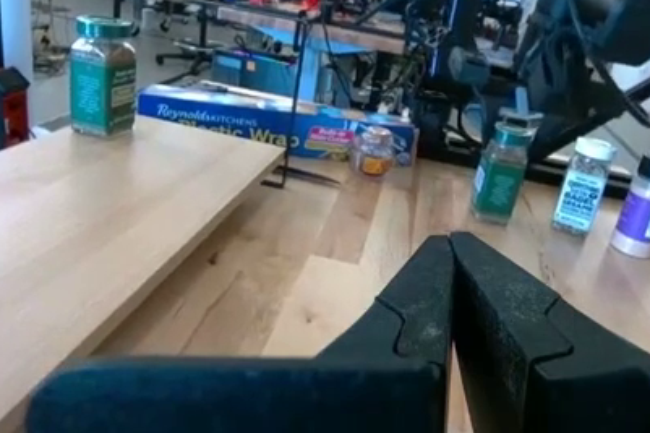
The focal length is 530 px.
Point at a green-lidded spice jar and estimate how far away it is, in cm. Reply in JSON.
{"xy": [102, 60], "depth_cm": 46.3}
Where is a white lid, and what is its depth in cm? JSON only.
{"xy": [592, 146], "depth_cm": 58.2}
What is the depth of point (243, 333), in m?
0.352
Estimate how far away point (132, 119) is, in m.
0.521
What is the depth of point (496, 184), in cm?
58.0
